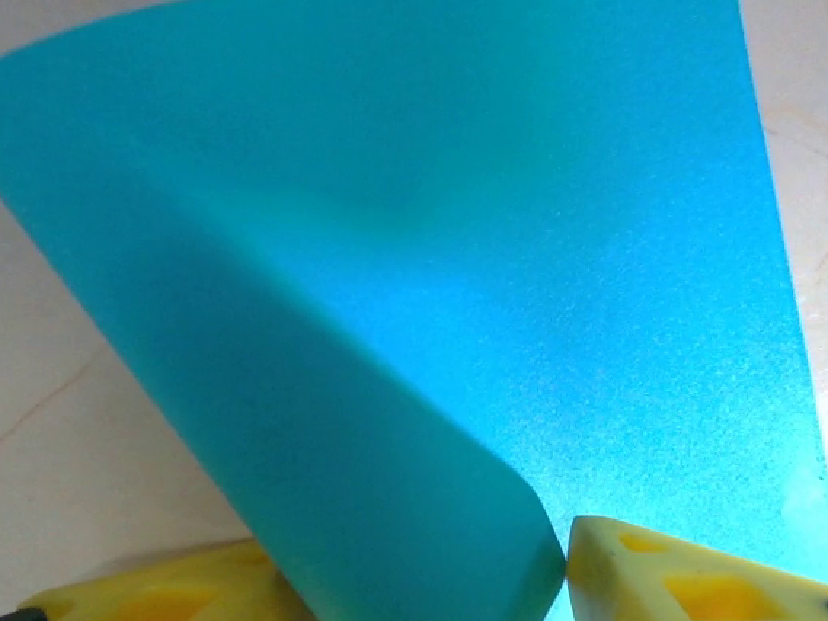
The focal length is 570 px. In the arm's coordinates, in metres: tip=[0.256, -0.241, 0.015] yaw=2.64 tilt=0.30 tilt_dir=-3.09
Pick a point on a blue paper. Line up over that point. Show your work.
Blue paper: at (476, 210)
Where the gripper would land: (430, 546)
Error right in the picture ~ 0.004 m
Error up in the picture ~ 0.055 m
Picture right, in the arm's axes = (cos(yaw), sin(yaw)) = (cos(2.64), sin(2.64)) = (-0.877, 0.481)
Picture up, in the arm's axes = (-sin(yaw), cos(yaw)) = (-0.481, -0.877)
Move = error right * picture right + error up * picture up = 0.004 * (-0.877, 0.481) + 0.055 * (-0.481, -0.877) = (-0.030, -0.046) m
Goal = tip + move = (0.256, -0.241) + (-0.030, -0.046) = (0.226, -0.287) m
Length of the move = sqrt((-0.030)**2 + (-0.046)**2) = 0.055 m
Lined up to begin with (within 0.02 m)? 0.055 >= 0.02, so no
